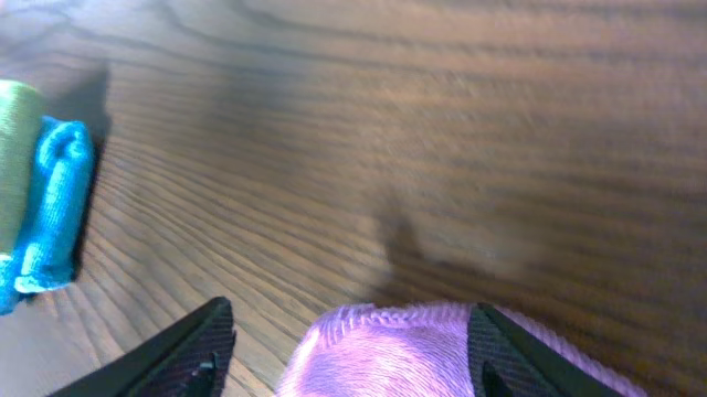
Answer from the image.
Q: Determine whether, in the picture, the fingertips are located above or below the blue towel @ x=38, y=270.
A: below
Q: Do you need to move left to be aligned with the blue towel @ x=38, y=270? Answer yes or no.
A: yes
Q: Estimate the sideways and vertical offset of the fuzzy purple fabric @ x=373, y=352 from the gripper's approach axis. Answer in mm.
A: 8 millimeters to the right / 28 millimeters down
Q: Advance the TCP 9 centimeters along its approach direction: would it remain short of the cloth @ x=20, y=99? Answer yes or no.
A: yes
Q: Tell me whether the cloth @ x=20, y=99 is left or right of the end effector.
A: left
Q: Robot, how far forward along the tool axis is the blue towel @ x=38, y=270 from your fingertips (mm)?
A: 128 millimeters
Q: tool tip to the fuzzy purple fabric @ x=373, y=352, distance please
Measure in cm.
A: 3.4 centimeters
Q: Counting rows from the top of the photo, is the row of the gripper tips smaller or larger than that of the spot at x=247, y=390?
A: smaller
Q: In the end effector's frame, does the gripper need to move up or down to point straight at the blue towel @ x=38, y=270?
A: down
